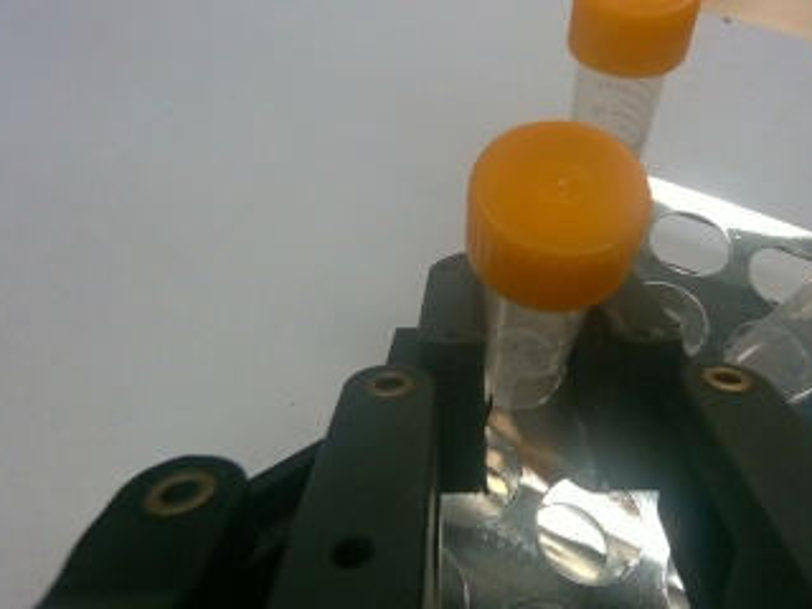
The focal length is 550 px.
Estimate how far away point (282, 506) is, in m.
0.068
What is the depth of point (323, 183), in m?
0.234
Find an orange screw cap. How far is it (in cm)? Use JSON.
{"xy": [630, 34], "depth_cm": 8.8}
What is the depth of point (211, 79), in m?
0.265
